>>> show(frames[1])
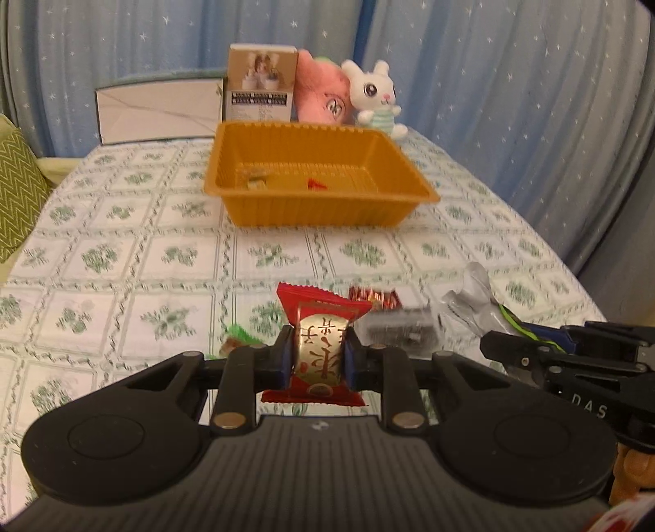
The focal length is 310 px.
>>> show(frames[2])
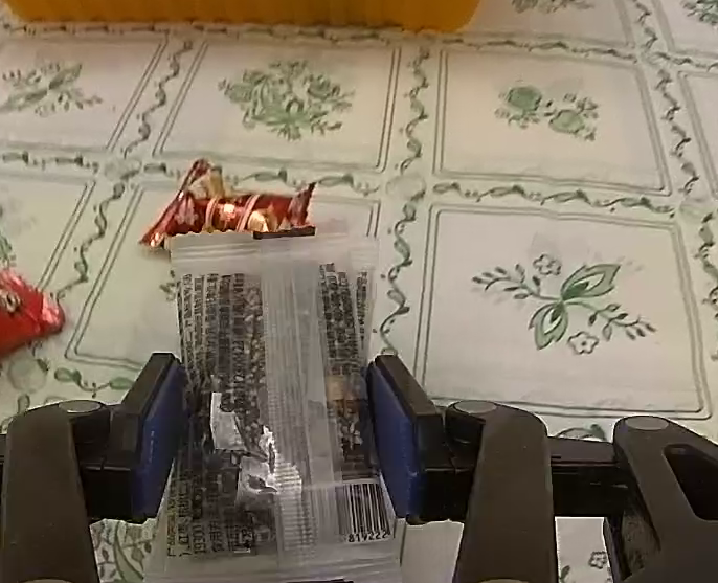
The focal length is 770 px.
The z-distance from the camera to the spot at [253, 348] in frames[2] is 14.2 cm.
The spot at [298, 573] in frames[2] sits 12.6 cm from the camera.
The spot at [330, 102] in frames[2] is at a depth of 28.6 cm.
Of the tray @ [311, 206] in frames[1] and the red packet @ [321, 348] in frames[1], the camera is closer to the red packet.
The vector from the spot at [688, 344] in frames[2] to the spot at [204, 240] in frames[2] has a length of 14.4 cm.
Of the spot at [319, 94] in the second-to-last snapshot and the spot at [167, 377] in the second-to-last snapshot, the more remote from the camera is the spot at [319, 94] in the second-to-last snapshot.
